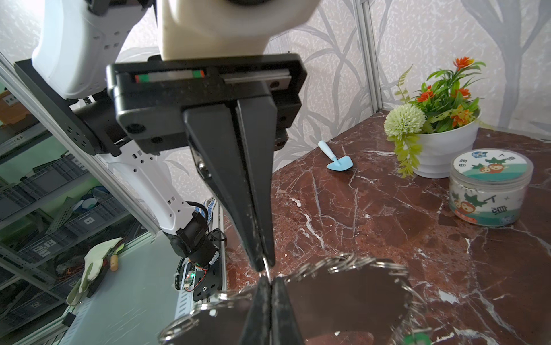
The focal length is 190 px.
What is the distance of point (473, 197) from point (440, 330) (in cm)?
19.0

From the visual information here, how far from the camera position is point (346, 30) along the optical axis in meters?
0.69

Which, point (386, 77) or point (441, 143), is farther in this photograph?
point (386, 77)

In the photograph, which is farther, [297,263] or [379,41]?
[379,41]

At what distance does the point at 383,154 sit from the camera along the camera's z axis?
55.0cm

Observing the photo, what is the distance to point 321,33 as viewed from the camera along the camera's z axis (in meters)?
0.68

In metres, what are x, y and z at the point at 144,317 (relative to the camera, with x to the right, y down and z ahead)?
(-0.299, 0.324, 0.468)

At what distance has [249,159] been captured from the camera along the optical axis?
95 millimetres

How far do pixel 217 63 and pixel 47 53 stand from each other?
0.25m

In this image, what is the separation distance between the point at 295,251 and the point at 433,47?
24.89 inches

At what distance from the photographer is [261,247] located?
0.315 ft

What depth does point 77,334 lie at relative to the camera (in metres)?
0.52

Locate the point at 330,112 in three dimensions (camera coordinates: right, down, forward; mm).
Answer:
(256, -236, 794)

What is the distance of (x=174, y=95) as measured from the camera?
0.287 ft

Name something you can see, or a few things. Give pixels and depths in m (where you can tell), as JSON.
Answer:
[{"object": "keyring", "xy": [343, 298]}, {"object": "jar", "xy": [490, 191], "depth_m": 0.281}]

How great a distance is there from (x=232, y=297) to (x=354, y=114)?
2.843ft

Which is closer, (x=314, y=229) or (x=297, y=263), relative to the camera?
(x=297, y=263)

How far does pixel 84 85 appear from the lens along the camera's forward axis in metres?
0.23
